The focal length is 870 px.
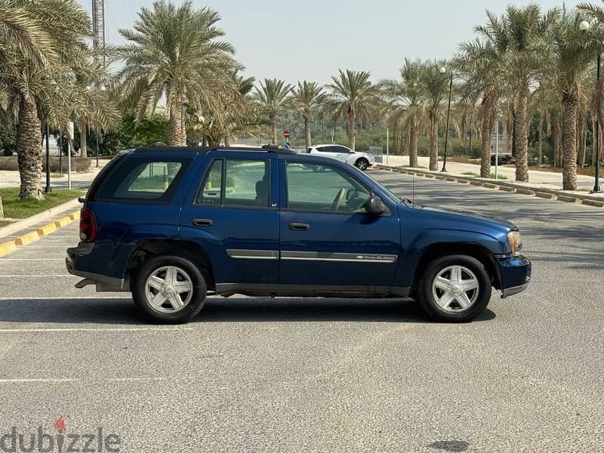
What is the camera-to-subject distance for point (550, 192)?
31.8 metres

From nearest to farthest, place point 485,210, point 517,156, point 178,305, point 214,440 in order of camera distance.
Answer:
point 214,440 < point 178,305 < point 485,210 < point 517,156

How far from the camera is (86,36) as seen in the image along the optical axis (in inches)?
989

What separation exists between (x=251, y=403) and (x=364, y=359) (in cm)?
154

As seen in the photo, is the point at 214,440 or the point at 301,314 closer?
the point at 214,440

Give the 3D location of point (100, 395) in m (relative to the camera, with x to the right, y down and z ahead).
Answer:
(-1.40, 1.17, 6.05)

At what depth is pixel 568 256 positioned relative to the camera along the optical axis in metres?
14.3

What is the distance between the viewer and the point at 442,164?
7112 centimetres

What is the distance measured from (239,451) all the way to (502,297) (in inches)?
187

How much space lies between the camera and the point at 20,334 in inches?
324

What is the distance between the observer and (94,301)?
1011cm

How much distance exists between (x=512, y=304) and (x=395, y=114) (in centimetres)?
5473

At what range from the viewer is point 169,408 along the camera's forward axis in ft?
18.8

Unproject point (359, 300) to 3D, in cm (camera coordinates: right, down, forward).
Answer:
(68, 87, 1023)

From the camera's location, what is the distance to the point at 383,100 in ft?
232

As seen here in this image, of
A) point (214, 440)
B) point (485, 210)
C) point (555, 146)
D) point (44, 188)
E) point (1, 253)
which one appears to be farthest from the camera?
point (555, 146)

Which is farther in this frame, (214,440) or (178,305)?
(178,305)

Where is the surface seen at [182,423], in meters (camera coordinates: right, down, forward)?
(-0.74, 1.22, 5.43)

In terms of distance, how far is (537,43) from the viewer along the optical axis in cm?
3791

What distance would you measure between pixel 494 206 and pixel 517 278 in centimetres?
1790

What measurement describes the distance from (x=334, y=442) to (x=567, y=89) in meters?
31.2

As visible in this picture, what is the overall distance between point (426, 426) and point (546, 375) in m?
1.65

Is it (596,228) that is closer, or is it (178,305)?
(178,305)
